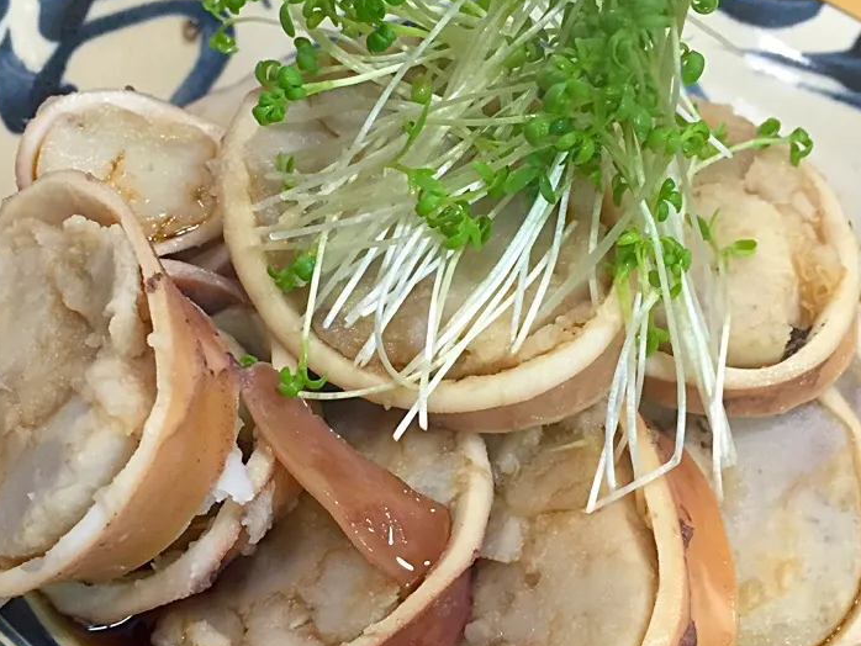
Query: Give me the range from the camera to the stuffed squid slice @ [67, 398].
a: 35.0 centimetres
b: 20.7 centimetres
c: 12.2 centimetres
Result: b
